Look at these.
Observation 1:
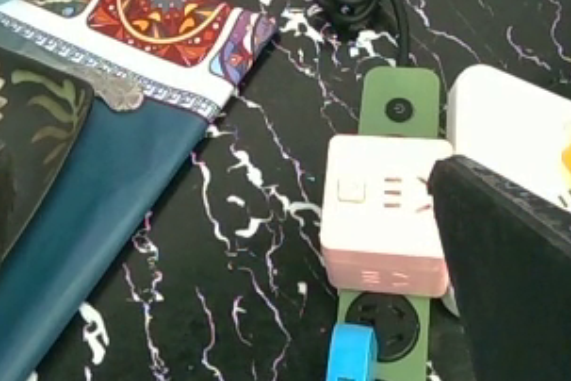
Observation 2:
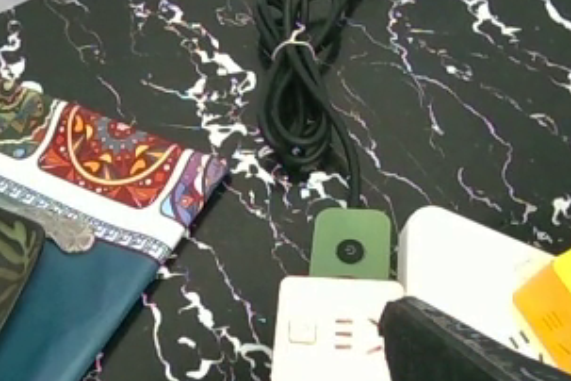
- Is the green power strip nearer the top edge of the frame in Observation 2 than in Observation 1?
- No
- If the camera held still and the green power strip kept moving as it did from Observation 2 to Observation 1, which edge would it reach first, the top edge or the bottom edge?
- The top edge
